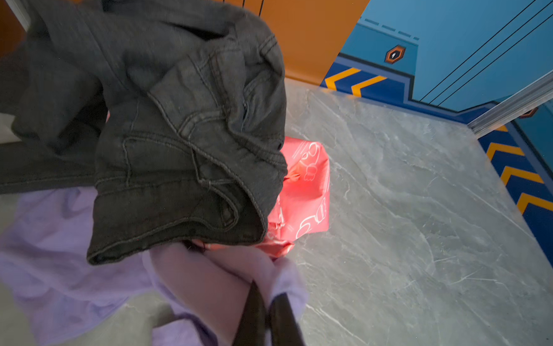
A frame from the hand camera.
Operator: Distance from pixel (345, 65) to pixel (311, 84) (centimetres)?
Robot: 9.7
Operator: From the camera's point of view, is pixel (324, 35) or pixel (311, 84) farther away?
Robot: pixel (311, 84)
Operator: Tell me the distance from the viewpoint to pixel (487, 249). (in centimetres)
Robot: 49.0
